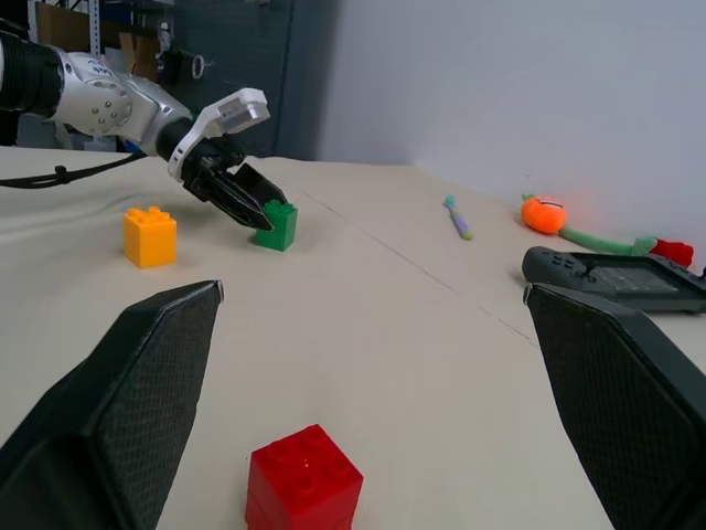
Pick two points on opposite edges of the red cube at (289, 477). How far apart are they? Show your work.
Physical span ~ 4.2 cm
Opposite edges: (249, 477), (362, 477)
Span in the image = 362 - 249 = 113 px
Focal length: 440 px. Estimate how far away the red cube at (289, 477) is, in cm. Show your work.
Distance = focal length * physical span / span in the image = 440 * 4.2 / 113 = 16.4 cm
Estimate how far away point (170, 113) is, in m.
0.40
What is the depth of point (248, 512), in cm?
17.0
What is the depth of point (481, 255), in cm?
52.9
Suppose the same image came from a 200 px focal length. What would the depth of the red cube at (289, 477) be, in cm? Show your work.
Distance = focal length * physical span / span in the image = 200 * 4.2 / 113 = 7.4 cm
